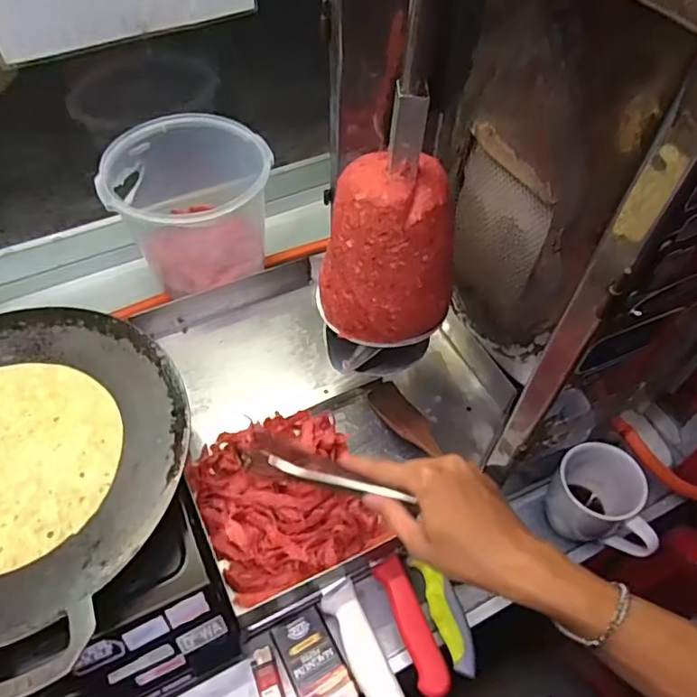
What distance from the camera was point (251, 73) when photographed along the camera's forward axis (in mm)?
794

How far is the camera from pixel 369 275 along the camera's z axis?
0.488 m

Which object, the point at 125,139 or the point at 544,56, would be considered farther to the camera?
the point at 125,139

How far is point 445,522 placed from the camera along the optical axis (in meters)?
0.400

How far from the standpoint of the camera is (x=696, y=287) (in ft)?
1.253

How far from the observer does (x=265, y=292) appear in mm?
789

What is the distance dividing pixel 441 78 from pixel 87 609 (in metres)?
0.576

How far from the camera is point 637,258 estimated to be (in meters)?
0.311

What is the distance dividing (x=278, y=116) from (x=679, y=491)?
726 mm

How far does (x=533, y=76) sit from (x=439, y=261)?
164 mm

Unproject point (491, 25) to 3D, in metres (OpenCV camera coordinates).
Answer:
(0.121, -0.272, 0.469)

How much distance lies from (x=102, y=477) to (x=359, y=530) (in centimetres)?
24.9

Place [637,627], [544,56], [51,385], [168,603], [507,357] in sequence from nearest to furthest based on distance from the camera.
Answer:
[637,627] < [544,56] < [168,603] < [51,385] < [507,357]

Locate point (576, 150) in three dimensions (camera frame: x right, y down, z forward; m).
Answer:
(0.180, -0.157, 0.440)

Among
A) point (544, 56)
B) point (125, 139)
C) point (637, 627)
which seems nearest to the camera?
point (637, 627)

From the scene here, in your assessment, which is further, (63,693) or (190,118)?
(190,118)

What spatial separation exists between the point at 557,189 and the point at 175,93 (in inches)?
23.93

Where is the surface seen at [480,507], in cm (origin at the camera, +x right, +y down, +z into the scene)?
(9.4, 11.4, 39.7)

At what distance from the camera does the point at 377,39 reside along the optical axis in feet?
1.733

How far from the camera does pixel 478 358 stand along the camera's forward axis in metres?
0.718

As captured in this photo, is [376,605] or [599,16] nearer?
[599,16]

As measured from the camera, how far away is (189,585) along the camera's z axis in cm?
48.9

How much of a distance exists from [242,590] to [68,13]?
637 mm
